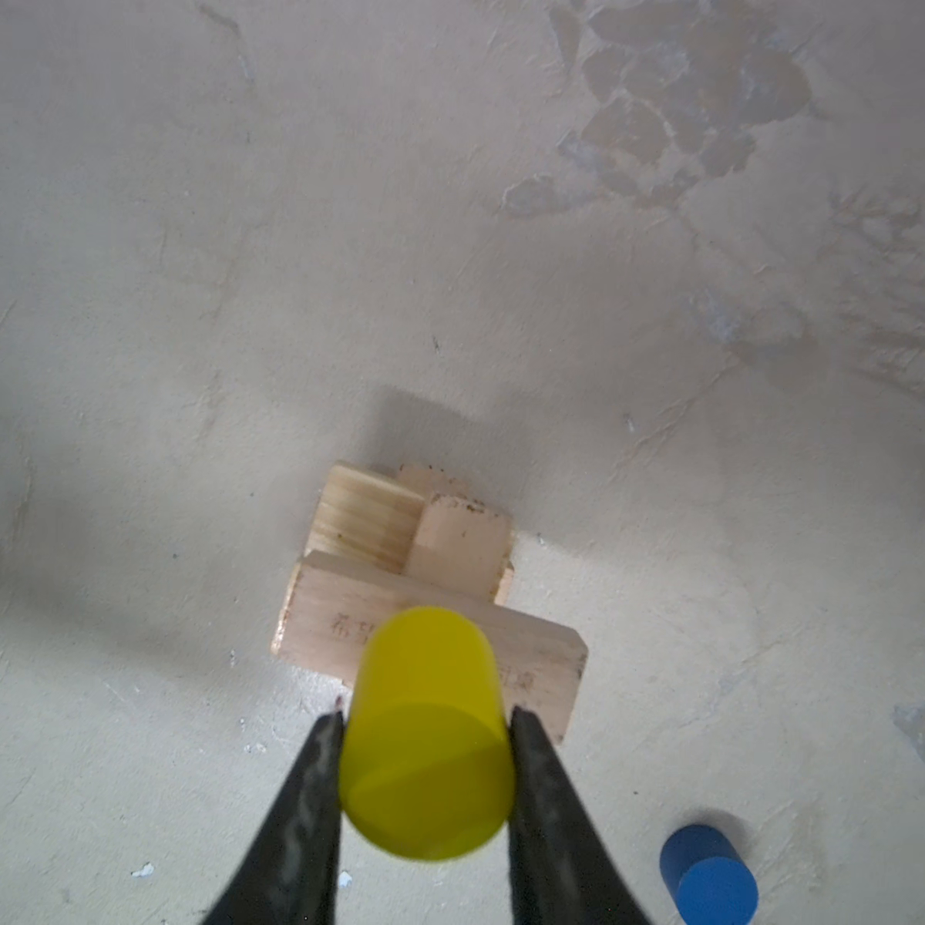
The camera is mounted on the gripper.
Measure the width of the yellow cylinder from the image. Give it in cm.
2.7 cm.
the depth at the yellow cylinder? Give it in cm.
8.5 cm.
